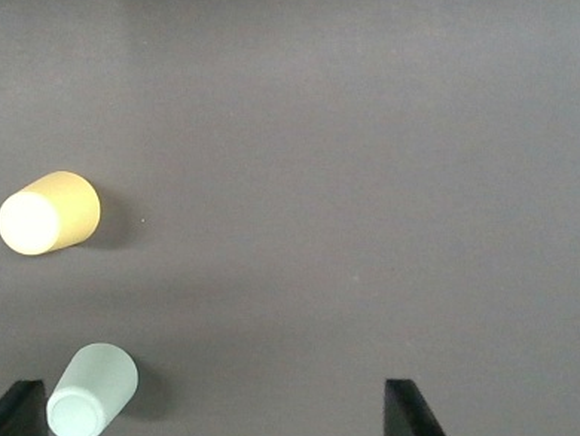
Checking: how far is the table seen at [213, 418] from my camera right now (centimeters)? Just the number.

61.5

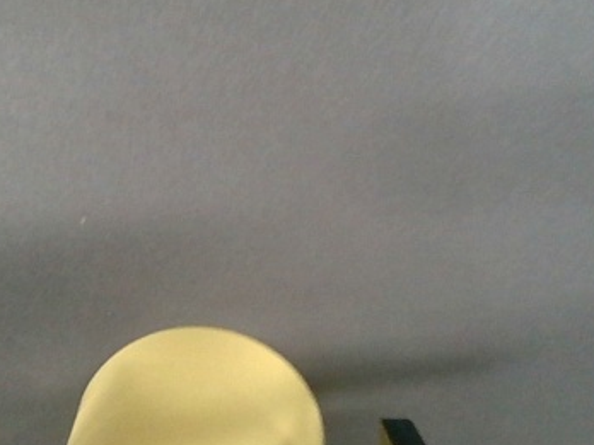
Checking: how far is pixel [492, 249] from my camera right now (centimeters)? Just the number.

19.8

